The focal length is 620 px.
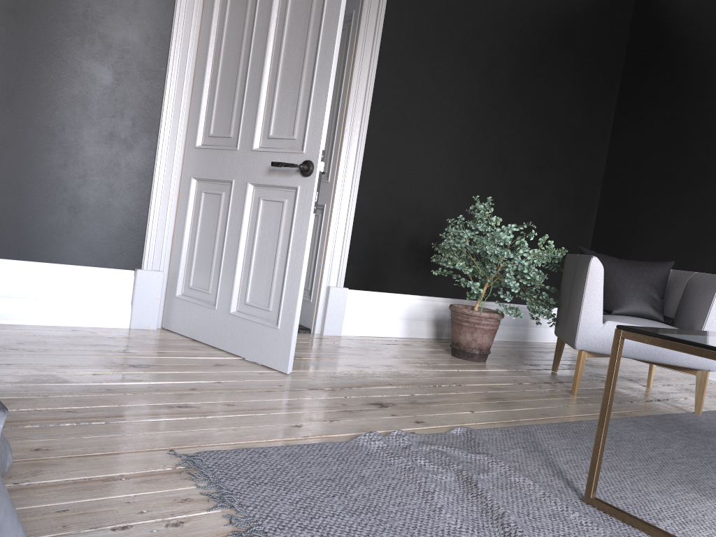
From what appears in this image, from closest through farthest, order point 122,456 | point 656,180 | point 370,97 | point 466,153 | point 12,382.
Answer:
point 122,456
point 12,382
point 370,97
point 466,153
point 656,180

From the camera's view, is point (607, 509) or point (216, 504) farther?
point (607, 509)

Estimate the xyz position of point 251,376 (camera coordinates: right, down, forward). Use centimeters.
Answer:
(-49, 44, 285)

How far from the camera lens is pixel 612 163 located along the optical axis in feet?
19.1

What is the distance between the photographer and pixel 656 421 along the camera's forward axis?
10.4 ft

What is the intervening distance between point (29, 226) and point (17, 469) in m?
1.95

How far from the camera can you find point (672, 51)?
5.45 metres

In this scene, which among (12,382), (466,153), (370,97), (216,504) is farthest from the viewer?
(466,153)

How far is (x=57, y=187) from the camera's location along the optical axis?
322 centimetres

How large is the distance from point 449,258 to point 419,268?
11.8 inches

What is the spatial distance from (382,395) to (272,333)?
0.63m

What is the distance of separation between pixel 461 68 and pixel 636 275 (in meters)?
2.02

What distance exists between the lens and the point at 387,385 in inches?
121

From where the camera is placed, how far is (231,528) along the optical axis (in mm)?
1437

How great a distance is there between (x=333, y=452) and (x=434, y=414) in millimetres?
777

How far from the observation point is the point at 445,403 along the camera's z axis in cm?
291

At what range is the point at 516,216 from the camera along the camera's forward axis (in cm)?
528

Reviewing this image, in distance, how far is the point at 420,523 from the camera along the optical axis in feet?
5.24

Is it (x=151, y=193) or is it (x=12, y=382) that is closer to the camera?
(x=12, y=382)

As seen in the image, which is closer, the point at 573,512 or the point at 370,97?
the point at 573,512

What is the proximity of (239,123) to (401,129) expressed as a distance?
1.50 metres

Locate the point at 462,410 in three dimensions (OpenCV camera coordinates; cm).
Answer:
(47, 59, 281)

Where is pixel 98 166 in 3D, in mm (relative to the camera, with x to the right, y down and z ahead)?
(-1390, -614, 3317)
